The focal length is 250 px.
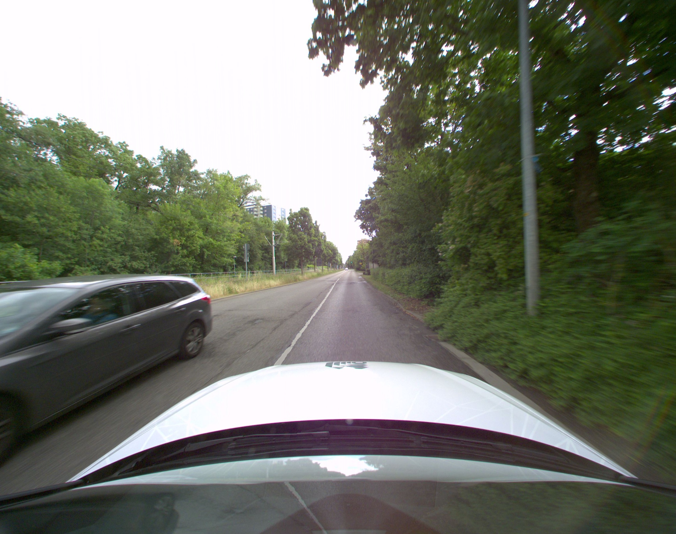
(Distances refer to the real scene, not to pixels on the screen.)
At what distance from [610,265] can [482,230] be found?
246 centimetres

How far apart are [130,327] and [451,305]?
584cm

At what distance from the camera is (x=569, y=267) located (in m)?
3.72

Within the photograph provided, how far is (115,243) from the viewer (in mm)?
27444

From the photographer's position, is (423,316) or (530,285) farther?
(423,316)

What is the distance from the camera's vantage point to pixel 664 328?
7.63ft

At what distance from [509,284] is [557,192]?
2358 millimetres

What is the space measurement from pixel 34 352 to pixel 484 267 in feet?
21.7

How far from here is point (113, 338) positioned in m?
2.92

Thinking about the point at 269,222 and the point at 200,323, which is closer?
the point at 200,323

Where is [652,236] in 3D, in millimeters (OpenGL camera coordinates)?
(3580, 333, -2920)

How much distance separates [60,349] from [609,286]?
616 centimetres

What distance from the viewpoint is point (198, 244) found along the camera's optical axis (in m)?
34.1

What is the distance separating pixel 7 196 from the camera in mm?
22777

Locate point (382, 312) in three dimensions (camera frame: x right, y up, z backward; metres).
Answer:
(1.34, -1.59, -8.63)

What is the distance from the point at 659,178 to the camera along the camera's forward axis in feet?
17.2

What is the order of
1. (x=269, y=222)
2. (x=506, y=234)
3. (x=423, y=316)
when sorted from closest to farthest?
(x=506, y=234) → (x=423, y=316) → (x=269, y=222)

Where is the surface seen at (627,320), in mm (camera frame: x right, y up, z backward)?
(3133, -594, -2788)

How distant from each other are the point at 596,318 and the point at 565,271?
920mm

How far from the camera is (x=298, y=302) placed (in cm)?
1146

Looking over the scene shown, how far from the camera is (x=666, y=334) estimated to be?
230 centimetres

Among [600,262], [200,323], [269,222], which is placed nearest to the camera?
[600,262]

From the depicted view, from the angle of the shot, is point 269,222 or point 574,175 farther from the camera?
point 269,222
